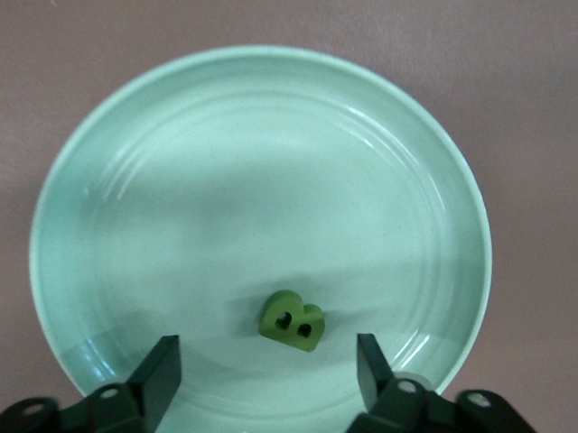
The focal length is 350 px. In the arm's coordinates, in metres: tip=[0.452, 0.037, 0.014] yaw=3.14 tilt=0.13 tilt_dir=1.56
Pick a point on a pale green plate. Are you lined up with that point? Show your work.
Pale green plate: at (246, 173)
Where the gripper would land: (268, 333)
Offset right in the image: about -0.008 m
Offset up in the image: about 0.079 m
Image right, in the arm's axes = (cos(yaw), sin(yaw)) = (cos(3.14), sin(3.14)) = (-1.000, 0.002)
Image up, in the arm's axes = (-sin(yaw), cos(yaw)) = (-0.002, -1.000)
Move = offset right * image right + offset up * image up = -0.008 * (-1.000, 0.002) + 0.079 * (-0.002, -1.000) = (0.008, -0.079) m
Target = tip + move = (0.452, 0.037) + (0.008, -0.079) = (0.460, -0.042) m
Length of the move = sqrt(0.008^2 + (-0.079)^2) = 0.079 m
Lined up (within 0.02 m)? 0.079 >= 0.02, so no
